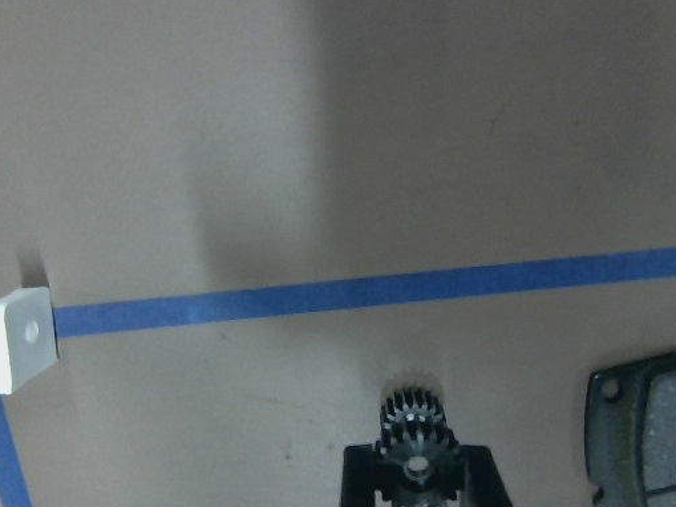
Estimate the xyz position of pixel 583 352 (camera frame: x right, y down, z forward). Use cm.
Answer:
(8.2, 3.3, 20.1)

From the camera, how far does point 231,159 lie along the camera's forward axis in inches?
7.36

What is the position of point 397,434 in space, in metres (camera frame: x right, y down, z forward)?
(0.015, 0.046, 0.155)

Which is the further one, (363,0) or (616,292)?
(616,292)

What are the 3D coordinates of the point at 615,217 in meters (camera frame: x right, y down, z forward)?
(0.087, -0.012, 0.190)

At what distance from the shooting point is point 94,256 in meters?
0.195

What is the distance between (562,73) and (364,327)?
0.098 m

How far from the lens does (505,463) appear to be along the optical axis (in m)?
0.212

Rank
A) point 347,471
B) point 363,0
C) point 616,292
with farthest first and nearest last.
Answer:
point 616,292, point 363,0, point 347,471

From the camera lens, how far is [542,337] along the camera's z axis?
0.200 meters

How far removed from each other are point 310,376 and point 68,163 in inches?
3.90

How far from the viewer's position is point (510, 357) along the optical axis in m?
0.202

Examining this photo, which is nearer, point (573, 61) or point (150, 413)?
point (573, 61)

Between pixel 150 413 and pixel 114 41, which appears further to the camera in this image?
pixel 150 413

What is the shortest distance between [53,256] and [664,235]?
0.192m

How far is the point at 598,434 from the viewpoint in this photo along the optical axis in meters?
0.205

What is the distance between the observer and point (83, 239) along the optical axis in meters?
0.193

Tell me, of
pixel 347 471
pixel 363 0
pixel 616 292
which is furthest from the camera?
pixel 616 292

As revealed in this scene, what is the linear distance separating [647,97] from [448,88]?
60 mm

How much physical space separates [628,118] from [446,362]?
9.5 cm

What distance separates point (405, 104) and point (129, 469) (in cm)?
15.2

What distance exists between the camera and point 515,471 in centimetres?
21.2

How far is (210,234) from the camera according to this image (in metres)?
0.193
